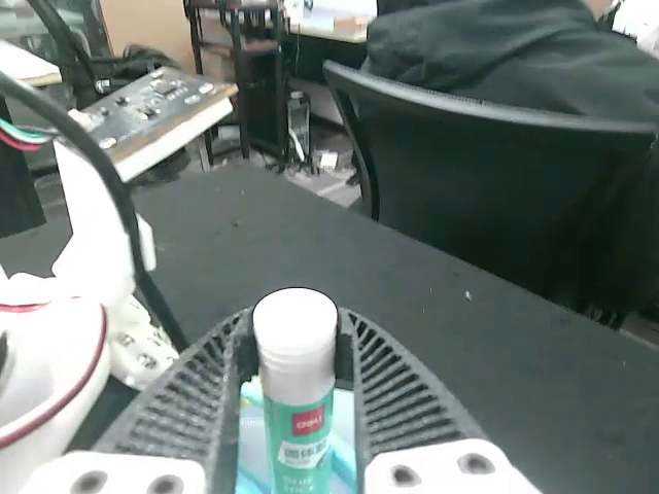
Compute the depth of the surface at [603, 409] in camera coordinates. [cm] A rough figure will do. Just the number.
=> 36
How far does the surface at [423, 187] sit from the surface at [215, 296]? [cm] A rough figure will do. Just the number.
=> 34
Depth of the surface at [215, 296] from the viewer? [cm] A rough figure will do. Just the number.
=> 47
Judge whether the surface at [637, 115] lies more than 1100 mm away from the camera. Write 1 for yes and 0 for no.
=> 0
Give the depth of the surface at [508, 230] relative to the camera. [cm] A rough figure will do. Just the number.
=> 62
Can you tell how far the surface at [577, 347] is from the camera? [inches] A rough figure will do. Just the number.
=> 16
